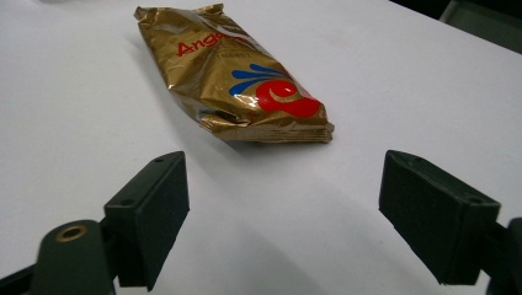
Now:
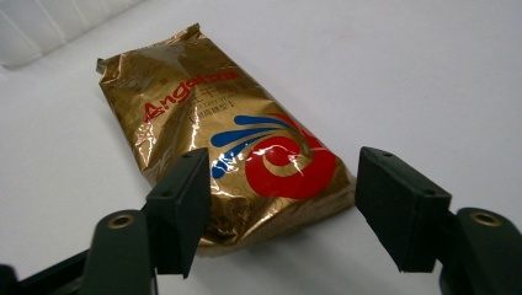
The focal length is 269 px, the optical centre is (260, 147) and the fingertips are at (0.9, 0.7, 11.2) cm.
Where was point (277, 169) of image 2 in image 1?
[278, 97]
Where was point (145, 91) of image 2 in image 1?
[180, 34]
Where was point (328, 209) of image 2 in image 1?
[308, 136]
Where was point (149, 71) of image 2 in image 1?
[183, 23]
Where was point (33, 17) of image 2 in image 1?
out of view
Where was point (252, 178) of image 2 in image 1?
[260, 99]
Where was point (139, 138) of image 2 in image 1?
[170, 65]
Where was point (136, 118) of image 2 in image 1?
[168, 52]
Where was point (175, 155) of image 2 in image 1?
[204, 77]
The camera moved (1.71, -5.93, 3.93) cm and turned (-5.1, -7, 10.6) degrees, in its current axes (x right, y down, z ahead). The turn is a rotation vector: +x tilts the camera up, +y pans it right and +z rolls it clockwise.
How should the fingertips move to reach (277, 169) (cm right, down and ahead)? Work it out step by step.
Same point in image 1: (278, 97)
Lens distortion: small
Corrected for the turn = (278, 97) rotated by (5.1, 7, -10.6) degrees = (300, 65)
Parallax in y = 65 - 169 = -104 px
Pixels from centre = 65 - 147 = -82 px
Depth = (focal length * move down - pixels from centre * move ahead) / parallax = (269 * (-5.93) - (-82) * 3.93) / (-104) = (-1595.17 - (-322.26)) / (-104) = -1272.91 / (-104) = 12.2 cm
Right of the camera = (x - centre x) * depth / focal length = (277 - 260) * 12.2 / 269 = 0.8 cm
Down from the camera = (y - centre y) * depth / focal length = (169 - 147) * 12.2 / 269 = 1.0 cm
Offset = (right, down, depth) - fingertips = (0.8, 1.0, 12.2) - (0.9, 0.7, 11.2) = (-0.1, 0.3, 1.0) cm
Between the fingers? maybe
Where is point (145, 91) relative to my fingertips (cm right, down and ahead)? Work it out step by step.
Same point in image 1: (180, 34)
Lens distortion: small
Corrected for the turn = (180, 34) rotated by (5.1, 7, -10.6) degrees = (191, 23)
Parallax in y = 23 - 91 = -68 px
Pixels from centre = 23 - 147 = -124 px
Depth = (focal length * move down - pixels from centre * move ahead) / parallax = (269 * (-5.93) - (-124) * 3.93) / (-68) = (-1595.17 - (-487.32)) / (-68) = -1107.85 / (-68) = 16.3 cm
Right of the camera = (x - centre x) * depth / focal length = (145 - 260) * 16.3 / 269 = -7.0 cm
Down from the camera = (y - centre y) * depth / focal length = (91 - 147) * 16.3 / 269 = -3.4 cm
Offset = (right, down, depth) - fingertips = (-7.0, -3.4, 16.3) - (0.9, 0.7, 11.2) = (-7.9, -4.1, 5.1) cm
Between the fingers? no
